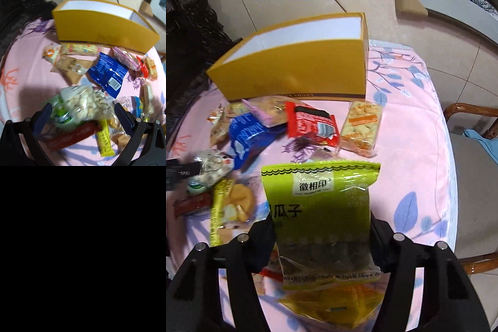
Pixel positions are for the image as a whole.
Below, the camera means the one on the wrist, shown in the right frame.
**is the camera less than 50 centimetres away from the bench located at x=407, y=143
(Y/N)**
Y

**Now determine: point x=321, y=162 or the yellow box located at x=298, y=69, which is farther from the camera?**
The yellow box located at x=298, y=69

**So how far away from us is point x=200, y=183 in this picture? No need to be exact. Don't use digits.**
Nineteen centimetres

**Is the pale cracker packet located at x=362, y=128 nearer to the point the photo was taken from than point x=386, y=57? (Y/N)**
Y

**I want to know how far the red packet located at x=312, y=125 is from the camera. No need to be exact. Don't use digits.**
Twenty centimetres

**Estimate how far from the lens the green seed packet located at x=321, y=212 is. No need to be exact. Don't use digits.**
Ten centimetres

